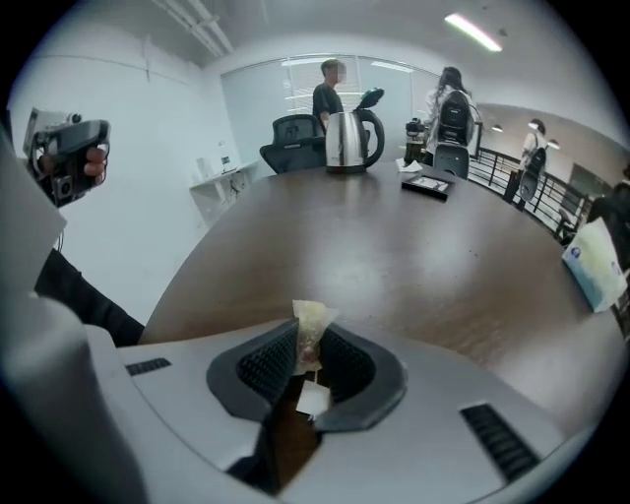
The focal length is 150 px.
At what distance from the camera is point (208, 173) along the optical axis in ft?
4.64

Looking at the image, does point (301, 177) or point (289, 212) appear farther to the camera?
point (301, 177)

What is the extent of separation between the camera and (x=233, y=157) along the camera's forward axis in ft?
7.12

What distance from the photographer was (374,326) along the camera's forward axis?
4.24 inches

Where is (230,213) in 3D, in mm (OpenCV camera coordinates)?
(-207, -91, 346)

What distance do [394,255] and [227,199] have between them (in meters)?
2.03

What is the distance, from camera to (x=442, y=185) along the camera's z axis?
0.30 m

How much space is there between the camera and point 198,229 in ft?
4.92

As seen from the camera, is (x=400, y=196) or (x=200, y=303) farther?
(x=400, y=196)

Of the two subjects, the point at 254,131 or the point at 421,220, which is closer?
the point at 421,220

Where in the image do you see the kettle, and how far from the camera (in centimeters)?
(345, 141), 43.4 centimeters

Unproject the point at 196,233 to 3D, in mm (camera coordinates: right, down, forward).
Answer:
(-1336, -174, 1462)

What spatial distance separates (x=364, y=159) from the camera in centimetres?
46.0

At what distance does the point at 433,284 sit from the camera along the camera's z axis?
12.4 cm

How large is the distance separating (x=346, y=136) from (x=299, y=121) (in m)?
0.57

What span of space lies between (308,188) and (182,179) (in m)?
1.76

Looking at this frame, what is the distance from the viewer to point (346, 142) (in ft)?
1.42

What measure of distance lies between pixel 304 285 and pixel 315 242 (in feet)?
0.24

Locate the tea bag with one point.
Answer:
[312,320]
